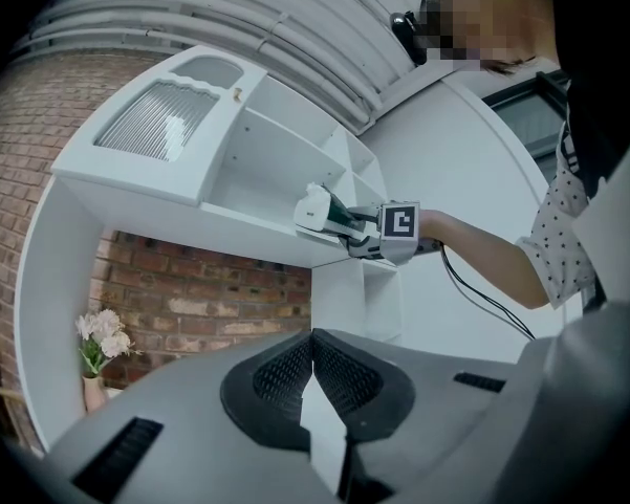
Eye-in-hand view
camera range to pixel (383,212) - 8.4 inches.
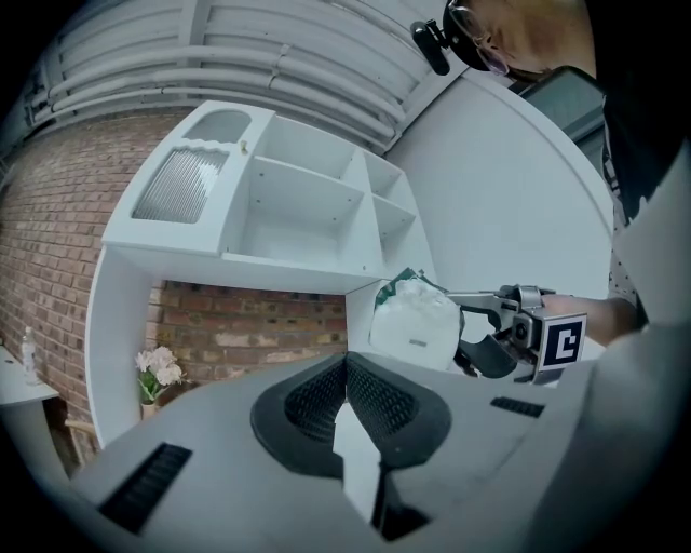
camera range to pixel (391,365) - 3.4 inches.
